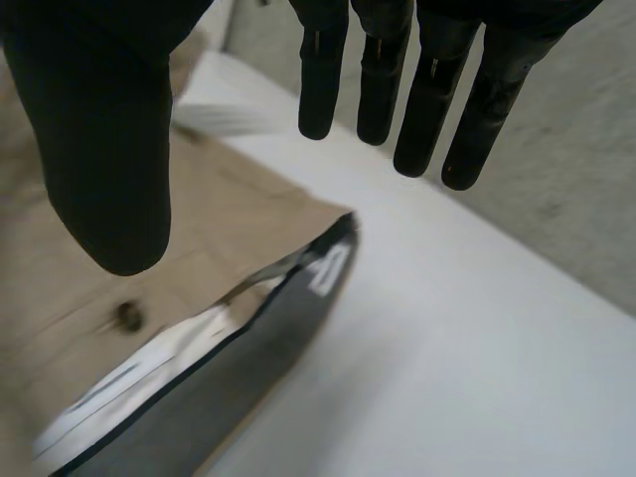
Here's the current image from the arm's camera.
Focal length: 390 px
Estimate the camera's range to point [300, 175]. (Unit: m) 0.529 metres
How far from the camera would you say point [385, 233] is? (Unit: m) 0.480 metres
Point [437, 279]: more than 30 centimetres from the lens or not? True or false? True
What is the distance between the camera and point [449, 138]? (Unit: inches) 26.5 inches
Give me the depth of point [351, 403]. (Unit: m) 0.263 metres
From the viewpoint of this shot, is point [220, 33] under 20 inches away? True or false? False
